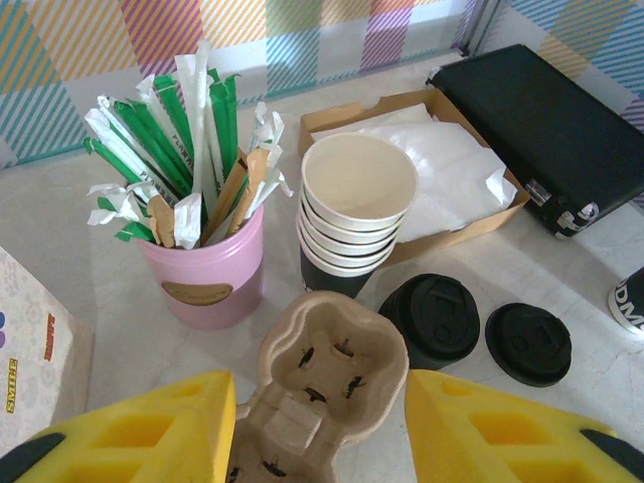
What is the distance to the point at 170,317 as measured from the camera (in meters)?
0.401

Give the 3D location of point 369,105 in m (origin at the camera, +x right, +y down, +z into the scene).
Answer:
(0.073, -0.187, 0.536)

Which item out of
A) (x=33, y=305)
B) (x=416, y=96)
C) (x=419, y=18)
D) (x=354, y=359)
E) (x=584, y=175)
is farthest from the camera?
(x=419, y=18)

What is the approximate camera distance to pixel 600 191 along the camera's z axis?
46.6 cm

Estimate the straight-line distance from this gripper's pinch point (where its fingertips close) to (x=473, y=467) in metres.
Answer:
0.043

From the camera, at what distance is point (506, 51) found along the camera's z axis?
2.030 feet

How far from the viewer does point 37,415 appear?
0.269 m

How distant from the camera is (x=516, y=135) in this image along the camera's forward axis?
50.4 cm

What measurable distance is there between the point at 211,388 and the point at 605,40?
754 millimetres

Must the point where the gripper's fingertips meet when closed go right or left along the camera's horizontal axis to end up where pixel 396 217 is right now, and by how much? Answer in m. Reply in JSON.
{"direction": "right", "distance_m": 0.056}

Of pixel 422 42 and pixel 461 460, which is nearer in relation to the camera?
pixel 461 460

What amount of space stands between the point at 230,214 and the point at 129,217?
78mm

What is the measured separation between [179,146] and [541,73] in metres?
0.563

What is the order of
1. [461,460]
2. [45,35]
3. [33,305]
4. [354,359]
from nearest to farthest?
[461,460], [33,305], [354,359], [45,35]

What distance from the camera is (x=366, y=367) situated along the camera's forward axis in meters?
0.346

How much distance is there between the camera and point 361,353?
0.349 m

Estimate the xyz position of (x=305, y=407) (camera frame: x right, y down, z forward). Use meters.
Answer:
(-0.008, 0.121, 0.290)

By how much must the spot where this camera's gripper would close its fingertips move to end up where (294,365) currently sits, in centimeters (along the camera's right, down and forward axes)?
(-2.0, 7.1, 24.7)

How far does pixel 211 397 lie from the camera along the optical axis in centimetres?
7.6

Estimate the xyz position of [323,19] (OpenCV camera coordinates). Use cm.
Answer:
(1.0, -32.4, 57.0)

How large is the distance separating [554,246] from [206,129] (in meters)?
0.447

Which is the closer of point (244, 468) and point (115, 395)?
point (244, 468)

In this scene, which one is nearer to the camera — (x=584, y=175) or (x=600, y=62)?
(x=584, y=175)

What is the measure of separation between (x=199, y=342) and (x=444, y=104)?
1.470 feet

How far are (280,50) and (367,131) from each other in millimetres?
188

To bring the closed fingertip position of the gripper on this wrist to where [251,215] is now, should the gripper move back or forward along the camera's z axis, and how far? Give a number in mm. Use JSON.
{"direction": "forward", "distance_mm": 193}

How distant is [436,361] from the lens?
0.360 metres
